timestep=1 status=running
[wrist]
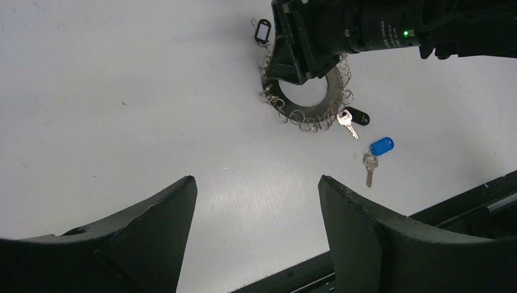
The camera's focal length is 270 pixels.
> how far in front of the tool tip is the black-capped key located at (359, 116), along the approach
0.235m
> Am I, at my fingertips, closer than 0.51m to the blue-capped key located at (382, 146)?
yes
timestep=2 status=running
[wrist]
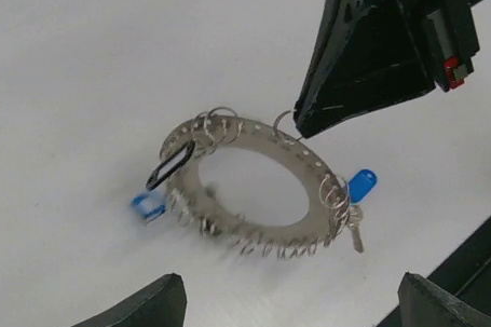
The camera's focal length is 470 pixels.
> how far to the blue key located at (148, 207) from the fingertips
0.310m
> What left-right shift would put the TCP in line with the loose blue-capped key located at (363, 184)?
right 0.066m
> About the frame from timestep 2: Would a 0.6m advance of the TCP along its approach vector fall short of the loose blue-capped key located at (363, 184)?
no
